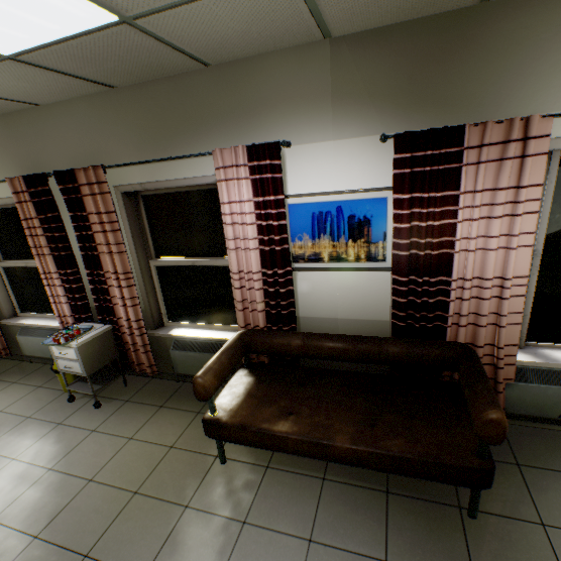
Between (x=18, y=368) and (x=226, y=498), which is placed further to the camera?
(x=18, y=368)

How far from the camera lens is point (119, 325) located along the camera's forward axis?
154 inches

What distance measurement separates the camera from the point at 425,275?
2.68 metres

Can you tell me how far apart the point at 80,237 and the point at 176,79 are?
2.00 m

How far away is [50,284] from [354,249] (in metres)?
3.71

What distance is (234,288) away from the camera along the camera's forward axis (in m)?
3.24

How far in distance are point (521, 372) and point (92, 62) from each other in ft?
13.9

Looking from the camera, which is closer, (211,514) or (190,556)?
(190,556)

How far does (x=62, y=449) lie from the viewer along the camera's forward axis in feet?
10.4

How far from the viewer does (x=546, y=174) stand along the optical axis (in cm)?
248

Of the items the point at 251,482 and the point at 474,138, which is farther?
the point at 251,482

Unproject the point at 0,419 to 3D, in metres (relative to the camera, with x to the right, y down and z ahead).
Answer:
(-3.31, 1.65, 3.73)

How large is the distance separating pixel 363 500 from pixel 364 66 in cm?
328

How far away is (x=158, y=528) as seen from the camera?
232 centimetres

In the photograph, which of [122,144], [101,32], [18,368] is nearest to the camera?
[101,32]

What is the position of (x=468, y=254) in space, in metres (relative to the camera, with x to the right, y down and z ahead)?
(1.45, -0.19, 2.50)

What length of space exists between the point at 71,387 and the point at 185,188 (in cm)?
274

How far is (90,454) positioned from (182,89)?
3551 millimetres

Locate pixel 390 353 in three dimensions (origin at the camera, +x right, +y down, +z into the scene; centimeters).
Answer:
(94, 63, 272)

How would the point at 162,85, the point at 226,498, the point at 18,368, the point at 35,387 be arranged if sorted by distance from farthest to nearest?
1. the point at 18,368
2. the point at 35,387
3. the point at 162,85
4. the point at 226,498

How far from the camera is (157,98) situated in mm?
3070

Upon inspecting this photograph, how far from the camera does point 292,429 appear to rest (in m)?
2.42

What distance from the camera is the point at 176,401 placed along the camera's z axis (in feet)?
12.3
